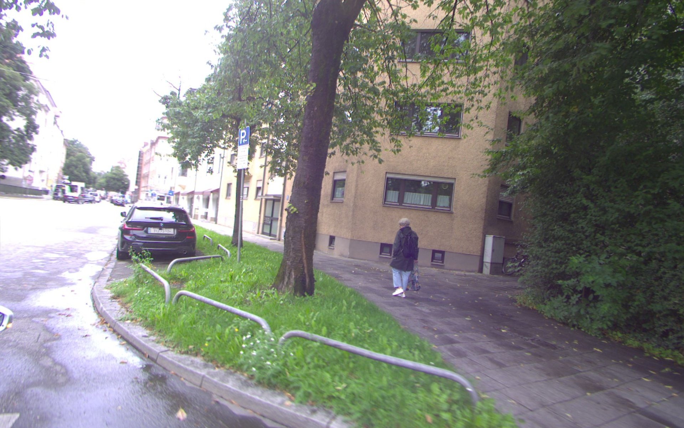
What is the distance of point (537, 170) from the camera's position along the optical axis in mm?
8814

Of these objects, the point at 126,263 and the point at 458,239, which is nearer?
the point at 126,263

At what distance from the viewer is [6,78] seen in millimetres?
43361

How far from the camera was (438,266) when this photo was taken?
1349 cm

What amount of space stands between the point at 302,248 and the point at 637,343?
5.44 meters

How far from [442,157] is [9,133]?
192ft

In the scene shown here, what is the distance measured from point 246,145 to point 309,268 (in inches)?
160

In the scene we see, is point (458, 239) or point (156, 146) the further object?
point (156, 146)

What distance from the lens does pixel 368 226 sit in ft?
46.3

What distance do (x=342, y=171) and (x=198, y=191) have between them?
27160mm

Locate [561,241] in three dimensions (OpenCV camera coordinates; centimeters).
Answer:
(434, 35, 700)

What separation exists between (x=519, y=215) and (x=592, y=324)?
8983mm

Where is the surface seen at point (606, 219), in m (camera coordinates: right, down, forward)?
(4.68, -0.08, 6.27)

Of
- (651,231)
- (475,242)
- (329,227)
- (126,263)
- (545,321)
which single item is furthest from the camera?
(329,227)

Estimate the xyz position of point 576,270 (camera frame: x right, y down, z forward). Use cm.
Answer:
(460, 88, 692)

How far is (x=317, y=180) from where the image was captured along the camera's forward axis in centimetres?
534

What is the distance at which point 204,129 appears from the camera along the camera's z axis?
10.6 m

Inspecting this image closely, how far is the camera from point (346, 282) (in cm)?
806

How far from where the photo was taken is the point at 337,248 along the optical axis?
14952 millimetres

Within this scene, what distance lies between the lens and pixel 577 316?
6.64m

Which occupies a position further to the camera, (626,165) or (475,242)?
(475,242)

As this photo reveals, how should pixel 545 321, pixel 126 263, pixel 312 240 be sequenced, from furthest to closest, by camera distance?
pixel 126 263
pixel 545 321
pixel 312 240

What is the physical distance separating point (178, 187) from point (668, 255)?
56673 millimetres
